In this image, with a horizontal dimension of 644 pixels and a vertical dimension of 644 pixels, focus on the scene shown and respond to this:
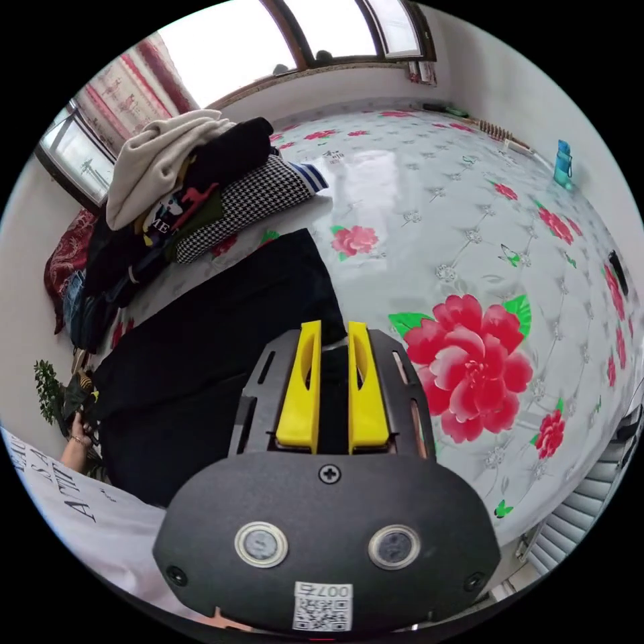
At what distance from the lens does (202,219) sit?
0.966 feet

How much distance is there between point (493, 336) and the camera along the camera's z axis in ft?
0.60

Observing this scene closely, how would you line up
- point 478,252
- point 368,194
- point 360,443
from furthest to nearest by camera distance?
point 368,194
point 478,252
point 360,443

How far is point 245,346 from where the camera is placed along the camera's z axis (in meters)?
0.25

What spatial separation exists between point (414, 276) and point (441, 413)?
0.585 ft

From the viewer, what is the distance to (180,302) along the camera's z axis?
12.54 inches

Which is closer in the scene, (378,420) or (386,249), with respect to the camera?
(378,420)

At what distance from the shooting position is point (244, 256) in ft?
1.09

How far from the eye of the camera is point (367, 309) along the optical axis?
0.778 ft

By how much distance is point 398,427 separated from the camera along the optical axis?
0.200ft

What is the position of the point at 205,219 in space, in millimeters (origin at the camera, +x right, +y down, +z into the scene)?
(-234, -216, 295)

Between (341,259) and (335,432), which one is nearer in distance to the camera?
(335,432)

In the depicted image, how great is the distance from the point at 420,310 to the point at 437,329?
31 millimetres

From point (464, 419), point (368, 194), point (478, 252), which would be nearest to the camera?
point (464, 419)

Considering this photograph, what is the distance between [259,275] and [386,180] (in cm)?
33.9

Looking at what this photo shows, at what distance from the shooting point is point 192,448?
222mm

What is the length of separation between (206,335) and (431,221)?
1.393 feet

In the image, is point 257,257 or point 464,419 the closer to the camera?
point 464,419

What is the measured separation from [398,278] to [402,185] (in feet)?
0.81

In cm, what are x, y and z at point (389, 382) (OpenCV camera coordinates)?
(2.9, 2.3, 7.8)

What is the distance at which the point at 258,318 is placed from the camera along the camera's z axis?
260 millimetres

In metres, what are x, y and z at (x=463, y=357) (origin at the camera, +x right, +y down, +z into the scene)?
(0.166, 0.033, 0.188)

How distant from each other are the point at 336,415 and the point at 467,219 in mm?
381
